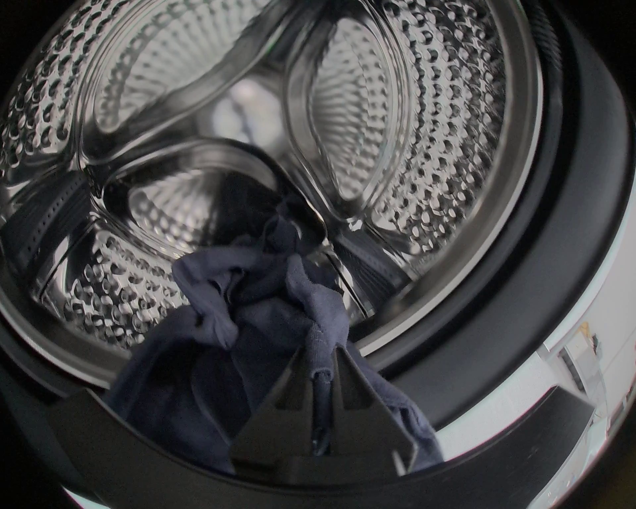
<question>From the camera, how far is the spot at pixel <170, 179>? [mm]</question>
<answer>171</answer>
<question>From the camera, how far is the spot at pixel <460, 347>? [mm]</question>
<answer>85</answer>
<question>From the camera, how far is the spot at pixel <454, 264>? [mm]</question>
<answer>112</answer>
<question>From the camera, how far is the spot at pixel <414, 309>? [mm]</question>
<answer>117</answer>
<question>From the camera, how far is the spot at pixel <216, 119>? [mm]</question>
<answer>145</answer>
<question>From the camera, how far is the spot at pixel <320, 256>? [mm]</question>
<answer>325</answer>
